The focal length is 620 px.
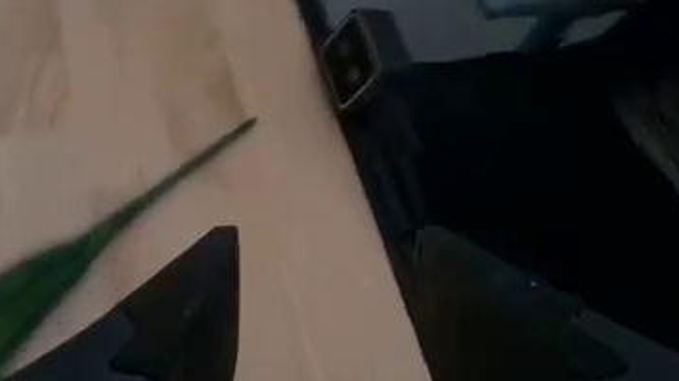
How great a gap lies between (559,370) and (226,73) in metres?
0.32

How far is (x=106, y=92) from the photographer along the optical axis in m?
0.33

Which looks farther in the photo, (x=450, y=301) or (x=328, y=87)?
(x=328, y=87)

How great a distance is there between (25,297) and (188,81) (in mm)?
149

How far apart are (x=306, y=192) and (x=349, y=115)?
5.8 centimetres

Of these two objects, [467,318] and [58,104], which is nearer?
[467,318]

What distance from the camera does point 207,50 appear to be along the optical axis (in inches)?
14.37

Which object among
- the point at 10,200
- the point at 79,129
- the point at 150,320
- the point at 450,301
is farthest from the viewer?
the point at 79,129

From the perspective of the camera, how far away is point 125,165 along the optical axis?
1.029 feet

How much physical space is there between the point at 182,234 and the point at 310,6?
0.615 ft

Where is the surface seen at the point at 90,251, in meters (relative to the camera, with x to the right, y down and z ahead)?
(-0.119, 0.029, 0.288)

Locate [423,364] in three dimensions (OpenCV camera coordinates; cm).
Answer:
(4.3, 9.2, 34.0)

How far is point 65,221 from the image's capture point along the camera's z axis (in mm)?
289

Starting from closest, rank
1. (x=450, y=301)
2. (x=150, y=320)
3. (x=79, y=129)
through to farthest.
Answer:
(x=150, y=320), (x=450, y=301), (x=79, y=129)

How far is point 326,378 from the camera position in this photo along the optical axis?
0.31m

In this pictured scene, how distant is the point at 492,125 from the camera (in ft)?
1.46

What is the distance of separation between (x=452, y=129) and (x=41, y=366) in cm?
37.5

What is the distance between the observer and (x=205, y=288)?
78mm

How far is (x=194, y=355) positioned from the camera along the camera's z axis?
0.07 metres

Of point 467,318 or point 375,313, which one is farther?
point 375,313

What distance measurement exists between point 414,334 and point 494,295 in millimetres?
273

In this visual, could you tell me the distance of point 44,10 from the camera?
33.0 centimetres

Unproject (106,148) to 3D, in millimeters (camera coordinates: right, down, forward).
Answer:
(-122, -22, 313)
